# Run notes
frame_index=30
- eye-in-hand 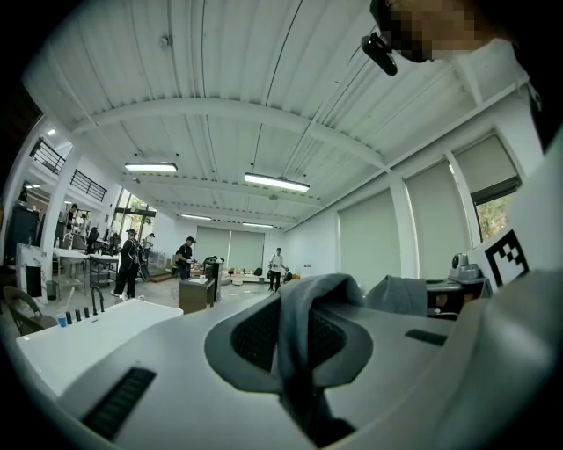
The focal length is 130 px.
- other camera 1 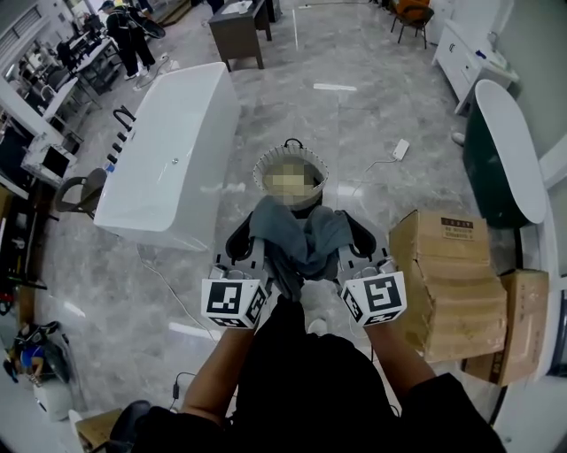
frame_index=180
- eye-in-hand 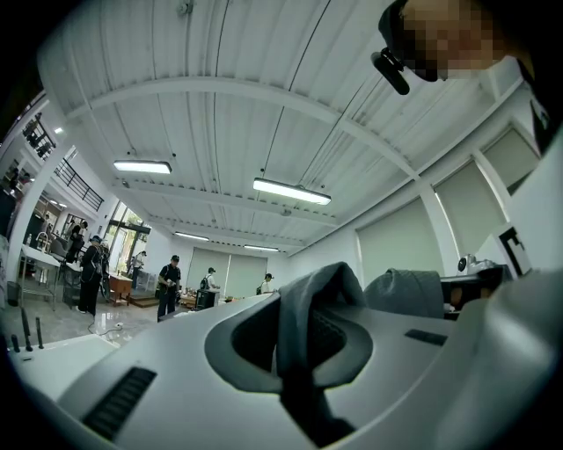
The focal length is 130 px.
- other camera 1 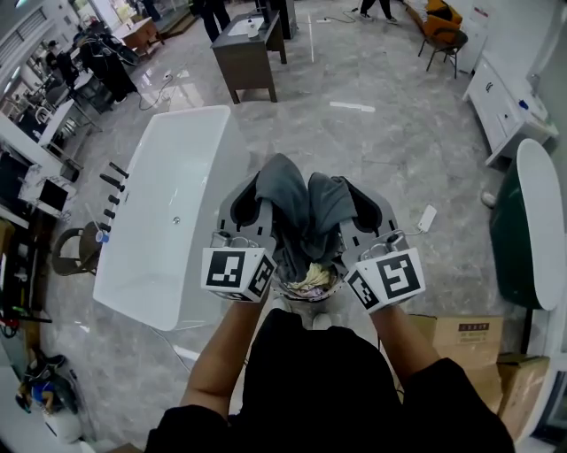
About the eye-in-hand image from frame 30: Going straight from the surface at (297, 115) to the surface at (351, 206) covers 2.31 m.
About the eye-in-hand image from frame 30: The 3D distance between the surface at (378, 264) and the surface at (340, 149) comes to 2.11 m.
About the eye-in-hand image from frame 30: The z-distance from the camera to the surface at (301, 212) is 4.59 m.
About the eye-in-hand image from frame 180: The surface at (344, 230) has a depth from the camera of 3.14 m.
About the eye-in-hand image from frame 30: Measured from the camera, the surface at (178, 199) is 3.77 m away.
